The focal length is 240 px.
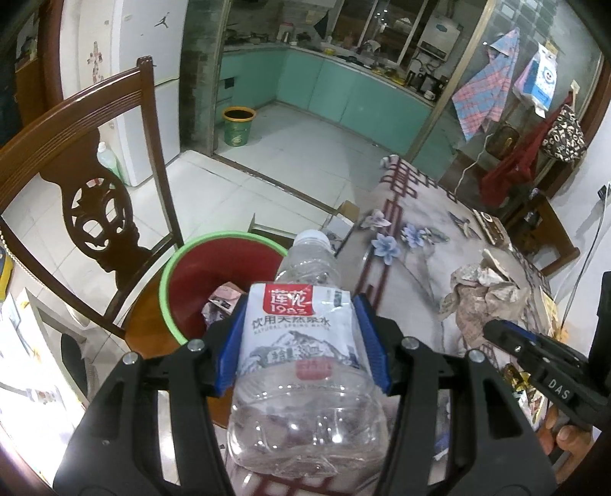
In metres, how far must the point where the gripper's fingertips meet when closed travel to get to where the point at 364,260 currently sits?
0.25

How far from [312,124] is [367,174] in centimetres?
87.5

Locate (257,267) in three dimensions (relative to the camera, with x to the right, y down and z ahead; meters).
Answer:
(-0.094, 0.056, 0.472)

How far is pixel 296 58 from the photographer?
1.96 meters

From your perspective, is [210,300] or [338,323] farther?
[210,300]

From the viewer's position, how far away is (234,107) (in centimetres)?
163.7

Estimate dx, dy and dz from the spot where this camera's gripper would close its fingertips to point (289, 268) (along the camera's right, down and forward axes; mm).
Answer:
(-9, -17, 16)

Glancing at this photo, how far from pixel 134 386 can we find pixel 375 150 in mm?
2576

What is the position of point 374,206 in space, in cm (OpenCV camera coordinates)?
(14.5, -6.7, 46.5)

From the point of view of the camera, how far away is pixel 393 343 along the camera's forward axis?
7.7 cm

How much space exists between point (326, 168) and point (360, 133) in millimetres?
931

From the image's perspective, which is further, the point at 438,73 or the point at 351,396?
the point at 438,73

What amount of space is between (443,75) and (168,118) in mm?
2743

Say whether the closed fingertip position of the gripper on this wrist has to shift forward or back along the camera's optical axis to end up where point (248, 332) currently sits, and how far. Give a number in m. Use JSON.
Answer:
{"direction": "back", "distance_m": 0.037}

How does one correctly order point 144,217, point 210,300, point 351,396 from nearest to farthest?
point 351,396 → point 210,300 → point 144,217

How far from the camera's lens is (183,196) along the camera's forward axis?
4.214ft

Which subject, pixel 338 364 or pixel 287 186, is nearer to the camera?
pixel 338 364

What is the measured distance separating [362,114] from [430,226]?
2.18 metres

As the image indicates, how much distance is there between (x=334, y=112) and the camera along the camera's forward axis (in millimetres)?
2306

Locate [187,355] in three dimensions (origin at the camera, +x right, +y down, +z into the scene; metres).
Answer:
(-0.041, 0.041, 0.068)

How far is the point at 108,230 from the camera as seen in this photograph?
14.15 inches

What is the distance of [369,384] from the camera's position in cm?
7.7

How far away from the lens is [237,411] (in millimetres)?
68

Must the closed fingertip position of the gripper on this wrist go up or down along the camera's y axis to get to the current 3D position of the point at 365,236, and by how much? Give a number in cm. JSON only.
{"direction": "up", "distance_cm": 4.0}

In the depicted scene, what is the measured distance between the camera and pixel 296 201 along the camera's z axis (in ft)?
4.88

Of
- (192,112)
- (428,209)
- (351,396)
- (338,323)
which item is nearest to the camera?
(351,396)

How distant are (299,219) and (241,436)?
1.35 metres
